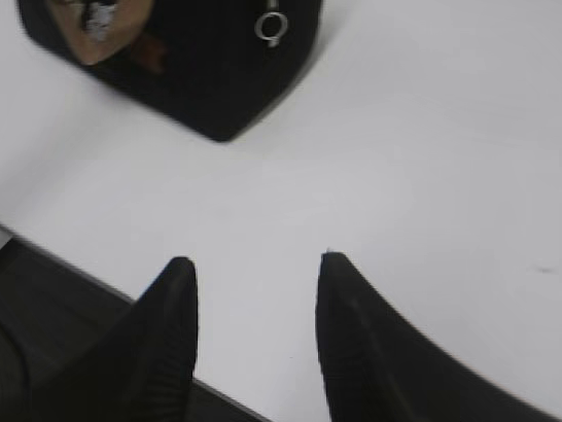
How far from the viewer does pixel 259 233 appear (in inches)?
13.96

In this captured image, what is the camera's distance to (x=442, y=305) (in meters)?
0.327

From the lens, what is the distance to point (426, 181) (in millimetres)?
374

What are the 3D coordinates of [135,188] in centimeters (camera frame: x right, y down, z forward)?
(-10.9, -1.7, 37.5)

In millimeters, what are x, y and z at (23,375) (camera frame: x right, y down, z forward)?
(-545, 346, 1074)

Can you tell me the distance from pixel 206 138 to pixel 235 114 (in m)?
0.031

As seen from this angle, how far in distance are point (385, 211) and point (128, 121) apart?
0.711 feet

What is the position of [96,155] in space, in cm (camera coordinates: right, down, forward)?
(-14.4, -4.3, 39.0)

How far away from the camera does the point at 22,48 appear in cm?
44.9

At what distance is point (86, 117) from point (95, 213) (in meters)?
0.094

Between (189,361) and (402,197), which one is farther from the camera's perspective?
(402,197)

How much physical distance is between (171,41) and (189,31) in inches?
0.81

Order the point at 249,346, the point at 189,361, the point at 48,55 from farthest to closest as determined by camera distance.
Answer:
1. the point at 48,55
2. the point at 249,346
3. the point at 189,361

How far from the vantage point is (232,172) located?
0.381 meters

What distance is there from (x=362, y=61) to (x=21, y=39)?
0.312 m

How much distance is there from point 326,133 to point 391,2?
0.171 meters

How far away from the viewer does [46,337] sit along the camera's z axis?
1112mm

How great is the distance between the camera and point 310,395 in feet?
0.990

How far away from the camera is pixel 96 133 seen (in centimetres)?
40.1

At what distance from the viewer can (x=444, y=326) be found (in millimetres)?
321

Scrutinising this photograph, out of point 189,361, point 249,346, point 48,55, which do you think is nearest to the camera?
point 189,361

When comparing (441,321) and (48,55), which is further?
(48,55)
